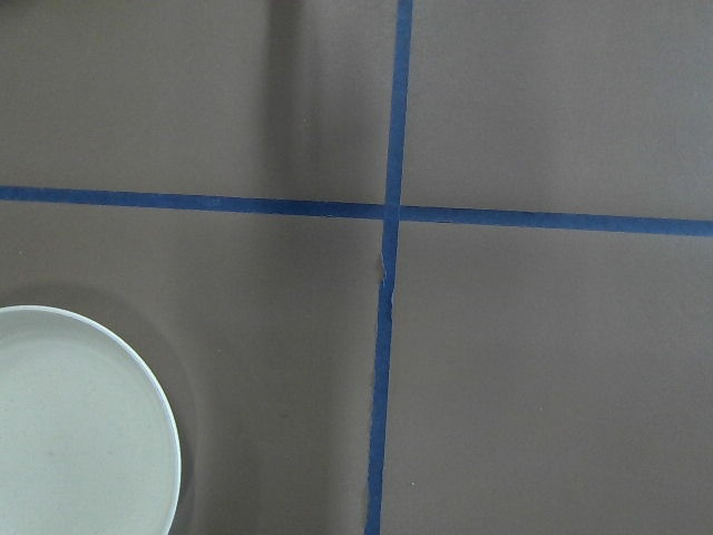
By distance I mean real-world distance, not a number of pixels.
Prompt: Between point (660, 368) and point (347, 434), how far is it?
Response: approx. 20.8 centimeters

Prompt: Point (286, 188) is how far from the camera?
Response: approx. 34.8 centimeters

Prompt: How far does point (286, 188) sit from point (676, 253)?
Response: approx. 25.8 centimeters

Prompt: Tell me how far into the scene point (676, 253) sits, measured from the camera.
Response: approx. 33.2 centimeters

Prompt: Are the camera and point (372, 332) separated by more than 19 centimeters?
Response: yes

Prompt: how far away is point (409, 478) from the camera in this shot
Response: approx. 34.0 centimeters

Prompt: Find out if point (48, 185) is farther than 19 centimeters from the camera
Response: yes

